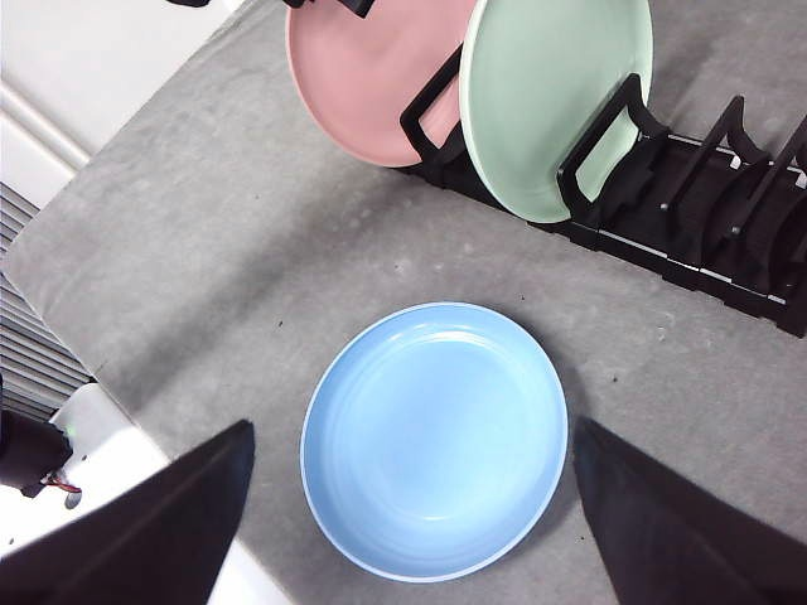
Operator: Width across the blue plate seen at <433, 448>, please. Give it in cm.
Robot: 19.2
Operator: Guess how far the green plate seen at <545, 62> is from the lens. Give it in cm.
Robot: 41.5
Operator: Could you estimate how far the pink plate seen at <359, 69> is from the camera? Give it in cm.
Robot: 51.8
